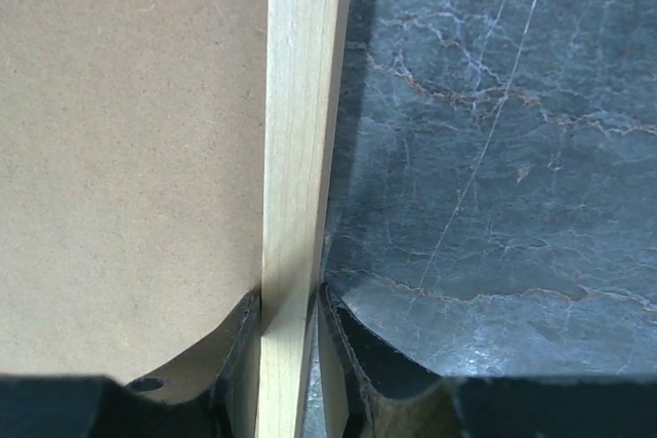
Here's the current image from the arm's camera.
Relative to the gripper, the brown board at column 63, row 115 is on the left.
In the left-right direction, the wood strip at column 304, row 30 is displaced from the claw by 4 mm right.
The wood strip at column 304, row 30 lies ahead of the gripper tips, along the gripper axis, by 23 mm.
Only counting the approach direction, the brown board is forward of the fingertip plane by 33 mm.
